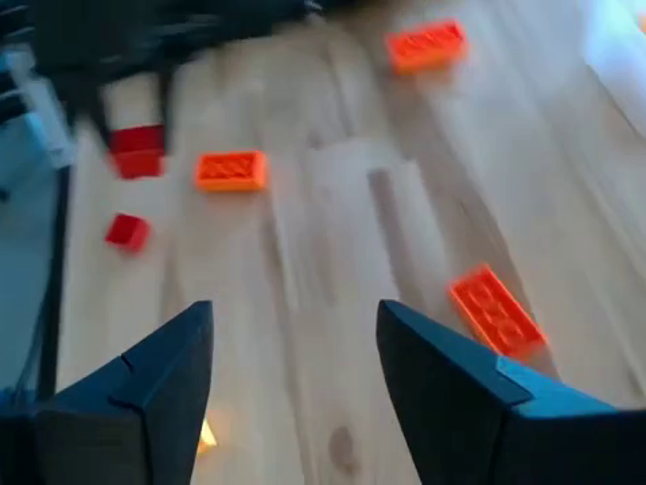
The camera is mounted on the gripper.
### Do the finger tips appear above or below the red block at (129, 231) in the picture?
The finger tips appear below the red block at (129, 231) in the picture.

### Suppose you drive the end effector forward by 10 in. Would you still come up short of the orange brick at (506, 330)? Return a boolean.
False

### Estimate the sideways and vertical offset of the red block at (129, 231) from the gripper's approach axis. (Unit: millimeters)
The in-plane displacement from the gripper axis to the red block at (129, 231) amounts to 136 mm left and 81 mm down.

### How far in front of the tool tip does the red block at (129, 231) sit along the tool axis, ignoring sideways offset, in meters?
0.30 m along the approach axis.

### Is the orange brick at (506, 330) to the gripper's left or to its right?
My answer: right.

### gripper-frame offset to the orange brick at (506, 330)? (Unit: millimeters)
You'd move 158 mm right, 104 mm down and 161 mm forward.

